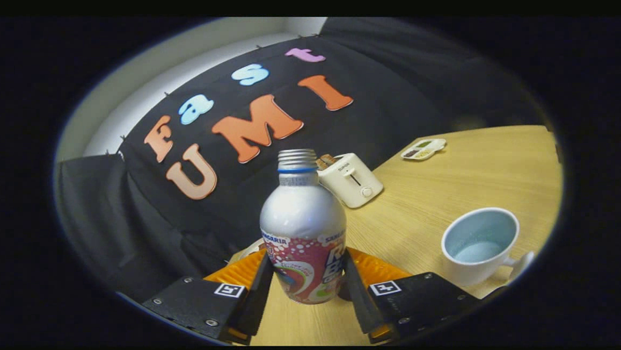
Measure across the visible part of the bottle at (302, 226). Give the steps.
Actual size ≈ 5.6 cm
Endpoints: (260, 226), (345, 226)
Size in pixels = 345 - 260 = 85 px
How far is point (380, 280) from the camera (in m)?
0.084
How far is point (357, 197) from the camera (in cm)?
43.3
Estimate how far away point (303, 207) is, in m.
0.103
